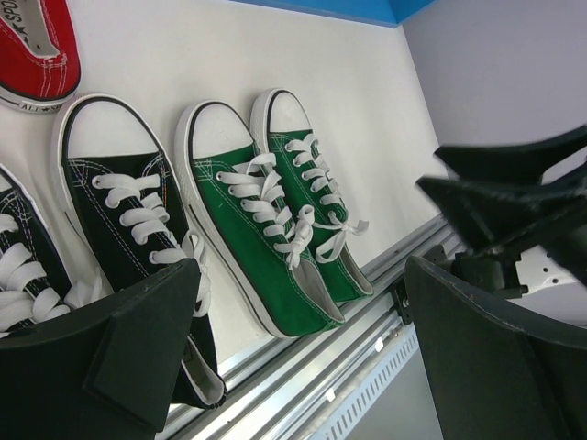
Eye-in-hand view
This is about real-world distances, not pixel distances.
The distance from the spot at pixel <527, 196> to the spot at pixel <178, 93> is 322 millimetres.
The range from the camera to the spot at pixel <527, 196> is 258 millimetres.
From where the picture was taken, the spot at pixel <470, 289> is about 104 millimetres away.
The range from the camera to the spot at pixel <371, 165> is 582 millimetres.
The direct distance between the spot at pixel <393, 187> and the spot at pixel <522, 324> works out to 557 millimetres.
The distance between the lens and the spot at pixel <522, 324> is 78 millimetres.
